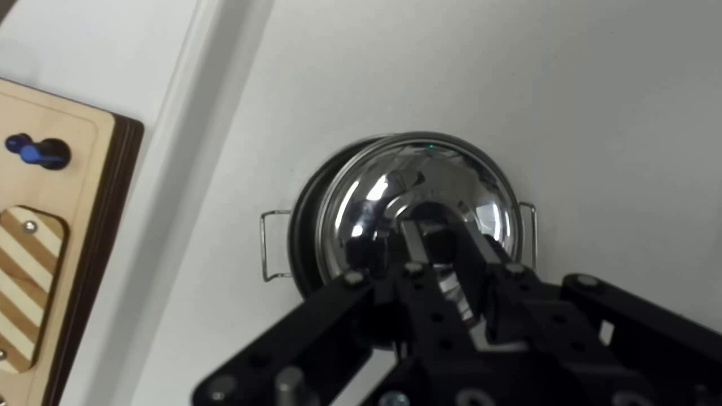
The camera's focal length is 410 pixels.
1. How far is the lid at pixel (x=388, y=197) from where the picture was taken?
18.4 centimetres.
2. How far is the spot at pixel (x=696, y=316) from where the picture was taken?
22.8 centimetres.
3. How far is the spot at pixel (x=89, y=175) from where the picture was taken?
21.3 centimetres.
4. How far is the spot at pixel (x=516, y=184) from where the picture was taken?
22.5 centimetres.
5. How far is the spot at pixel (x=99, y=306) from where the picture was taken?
22.1 centimetres.
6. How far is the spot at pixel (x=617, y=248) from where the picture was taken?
22.6 centimetres.
